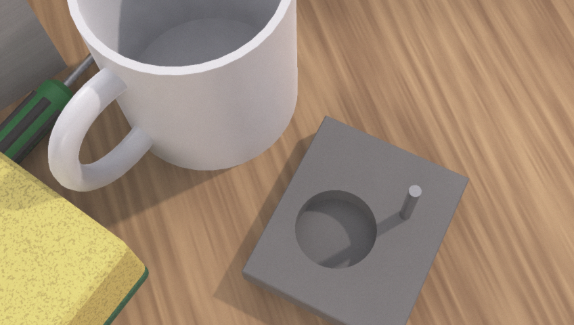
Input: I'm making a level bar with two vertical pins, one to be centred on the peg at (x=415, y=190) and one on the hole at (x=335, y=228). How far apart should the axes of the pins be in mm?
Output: Approximately 27mm
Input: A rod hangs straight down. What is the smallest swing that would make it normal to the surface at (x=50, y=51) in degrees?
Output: Approximately 90 deg
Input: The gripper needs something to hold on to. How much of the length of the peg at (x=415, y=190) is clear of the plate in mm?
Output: Approximately 26mm
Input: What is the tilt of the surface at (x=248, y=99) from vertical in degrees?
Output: Approximately 0 deg
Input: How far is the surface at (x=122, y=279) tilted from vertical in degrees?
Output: Approximately 0 deg
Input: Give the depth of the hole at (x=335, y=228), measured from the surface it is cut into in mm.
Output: Approximately 10mm
